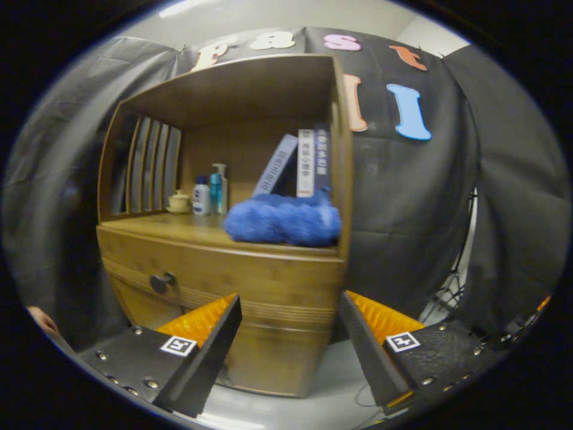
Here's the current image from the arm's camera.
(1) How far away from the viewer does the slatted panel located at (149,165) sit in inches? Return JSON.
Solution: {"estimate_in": 19.7}
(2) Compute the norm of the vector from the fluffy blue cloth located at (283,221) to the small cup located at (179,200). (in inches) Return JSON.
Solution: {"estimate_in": 18.9}
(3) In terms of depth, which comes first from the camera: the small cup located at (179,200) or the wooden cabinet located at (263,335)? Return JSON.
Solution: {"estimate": "wooden cabinet"}
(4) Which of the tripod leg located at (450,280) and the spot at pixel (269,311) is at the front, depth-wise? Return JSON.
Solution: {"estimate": "spot at pixel (269,311)"}
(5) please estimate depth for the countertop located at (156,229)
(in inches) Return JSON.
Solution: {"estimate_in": 13.7}
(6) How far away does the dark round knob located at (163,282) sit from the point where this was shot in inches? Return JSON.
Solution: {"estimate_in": 9.9}
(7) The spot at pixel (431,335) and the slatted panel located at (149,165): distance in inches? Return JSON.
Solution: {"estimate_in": 28.5}
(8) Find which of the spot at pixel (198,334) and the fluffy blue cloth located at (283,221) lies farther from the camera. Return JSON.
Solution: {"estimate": "fluffy blue cloth located at (283,221)"}
